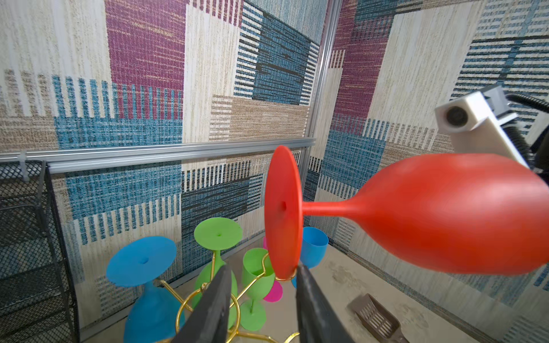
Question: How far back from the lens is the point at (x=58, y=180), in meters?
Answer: Around 0.347 m

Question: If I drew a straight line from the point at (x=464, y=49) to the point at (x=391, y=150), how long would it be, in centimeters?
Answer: Around 29.9 cm

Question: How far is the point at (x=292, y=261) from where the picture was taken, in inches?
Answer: Around 3.8 in

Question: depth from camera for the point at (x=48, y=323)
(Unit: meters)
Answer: Around 0.361 m

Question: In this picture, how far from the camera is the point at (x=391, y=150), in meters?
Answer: Around 0.661 m

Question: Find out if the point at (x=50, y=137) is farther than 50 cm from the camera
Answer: No

